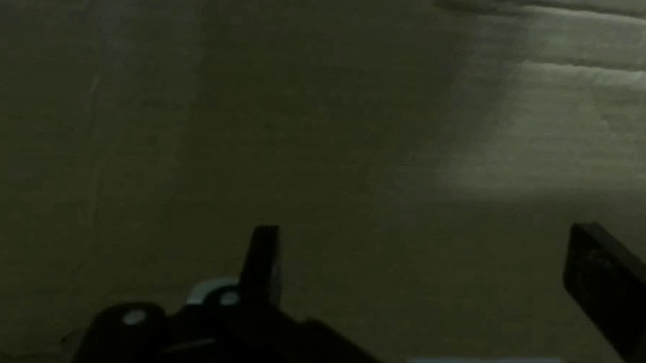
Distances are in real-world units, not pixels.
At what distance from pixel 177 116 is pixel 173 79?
0.050 feet

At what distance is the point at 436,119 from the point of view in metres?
0.247

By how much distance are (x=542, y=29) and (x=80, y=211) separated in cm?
22.1

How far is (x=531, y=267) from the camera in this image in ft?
0.889

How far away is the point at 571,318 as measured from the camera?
28.2 centimetres

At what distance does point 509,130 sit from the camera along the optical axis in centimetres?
25.5

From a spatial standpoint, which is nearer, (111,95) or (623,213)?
(111,95)

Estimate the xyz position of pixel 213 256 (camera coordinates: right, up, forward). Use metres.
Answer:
(-0.049, -0.033, 0.238)

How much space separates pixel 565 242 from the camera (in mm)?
270

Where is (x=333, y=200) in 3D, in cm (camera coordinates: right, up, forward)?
(0.5, -0.9, 24.4)

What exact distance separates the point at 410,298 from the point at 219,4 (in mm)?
160

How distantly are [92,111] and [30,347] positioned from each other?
105mm

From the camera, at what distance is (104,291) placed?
0.232 meters

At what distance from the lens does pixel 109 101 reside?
0.712 feet

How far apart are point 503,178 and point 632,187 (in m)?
0.073

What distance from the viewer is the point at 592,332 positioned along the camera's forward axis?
0.930ft

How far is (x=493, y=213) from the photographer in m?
0.261

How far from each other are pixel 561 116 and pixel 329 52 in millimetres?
119

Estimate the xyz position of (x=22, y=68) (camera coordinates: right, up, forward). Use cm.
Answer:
(-11.5, 4.3, 20.6)

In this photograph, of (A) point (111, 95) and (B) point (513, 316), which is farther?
(B) point (513, 316)
